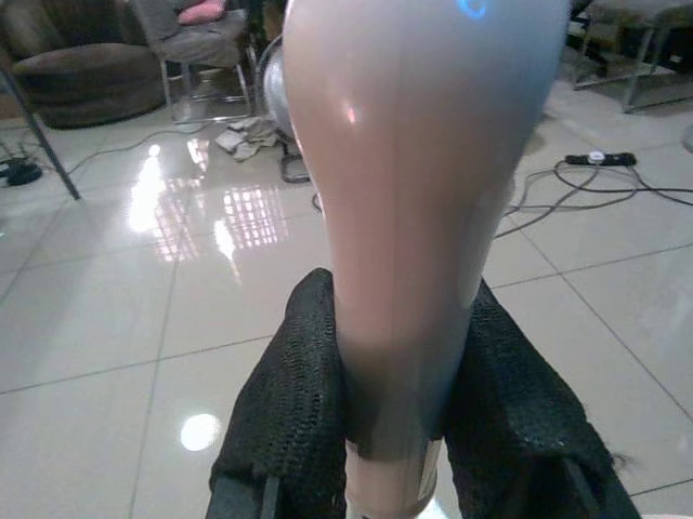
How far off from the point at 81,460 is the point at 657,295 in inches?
51.07

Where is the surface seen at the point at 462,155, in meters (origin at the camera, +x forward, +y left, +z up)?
(0.068, -0.017, 0.017)

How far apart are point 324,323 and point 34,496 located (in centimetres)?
104.5

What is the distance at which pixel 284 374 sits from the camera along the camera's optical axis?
62 millimetres

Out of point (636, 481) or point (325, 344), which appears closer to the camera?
point (325, 344)

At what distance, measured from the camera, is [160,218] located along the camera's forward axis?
4.974 feet

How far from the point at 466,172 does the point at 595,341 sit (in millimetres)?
1042

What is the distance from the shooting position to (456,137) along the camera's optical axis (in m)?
0.066

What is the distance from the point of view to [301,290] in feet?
0.302

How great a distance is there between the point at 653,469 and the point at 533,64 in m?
0.938

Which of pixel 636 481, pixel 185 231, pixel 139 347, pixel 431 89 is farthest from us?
pixel 185 231

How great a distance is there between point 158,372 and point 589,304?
1.011 meters

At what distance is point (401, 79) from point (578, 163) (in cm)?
165.7

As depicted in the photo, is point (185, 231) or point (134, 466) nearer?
point (134, 466)

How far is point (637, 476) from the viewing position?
757mm

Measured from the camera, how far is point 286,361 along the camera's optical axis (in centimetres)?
6.5

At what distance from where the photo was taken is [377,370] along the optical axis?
0.064 m

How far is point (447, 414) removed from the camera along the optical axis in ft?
0.257

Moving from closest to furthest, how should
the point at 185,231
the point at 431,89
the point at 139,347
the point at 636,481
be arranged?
the point at 431,89 → the point at 636,481 → the point at 139,347 → the point at 185,231

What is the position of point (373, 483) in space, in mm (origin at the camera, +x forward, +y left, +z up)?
(86, -4, -43)

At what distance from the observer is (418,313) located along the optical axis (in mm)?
59

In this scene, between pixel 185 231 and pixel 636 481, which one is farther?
pixel 185 231

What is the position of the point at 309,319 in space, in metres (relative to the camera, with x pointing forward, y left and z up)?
(0.069, 0.006, -0.009)
